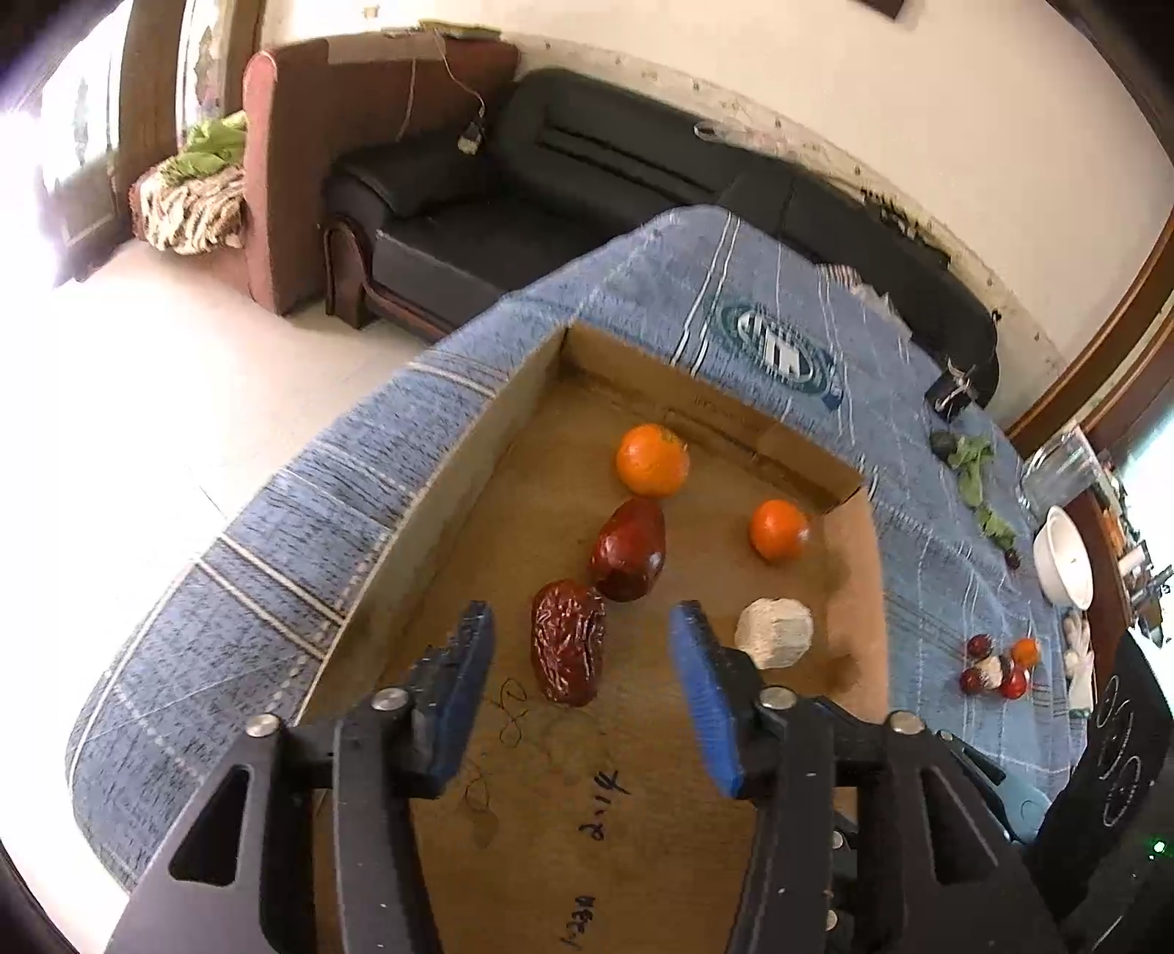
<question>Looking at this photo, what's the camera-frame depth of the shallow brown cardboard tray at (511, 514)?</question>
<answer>Roughly 19.1 cm.</answer>
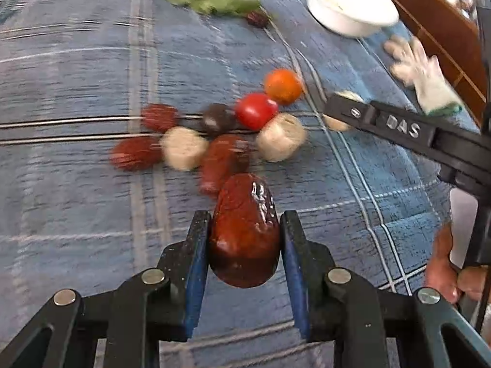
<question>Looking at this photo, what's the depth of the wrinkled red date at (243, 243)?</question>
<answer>Roughly 9.9 cm.</answer>
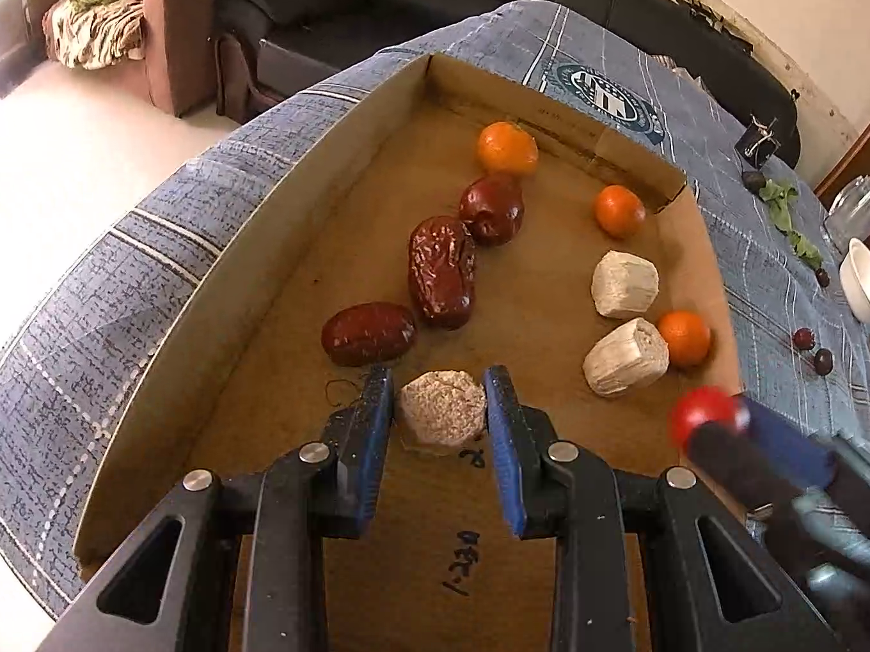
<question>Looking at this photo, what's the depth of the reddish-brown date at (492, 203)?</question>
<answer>Roughly 16.5 cm.</answer>
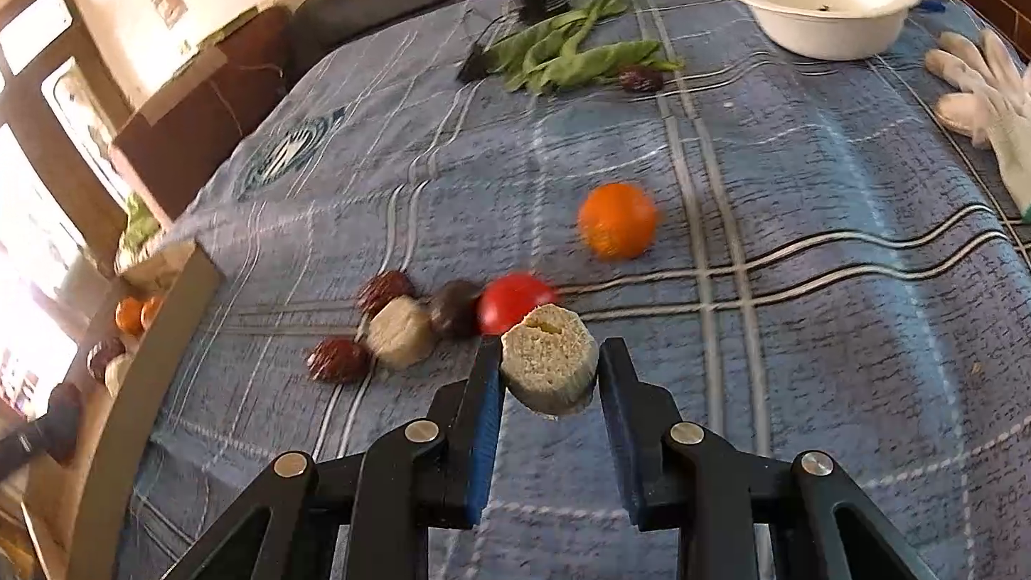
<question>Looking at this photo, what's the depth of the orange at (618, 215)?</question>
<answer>Roughly 16.3 cm.</answer>
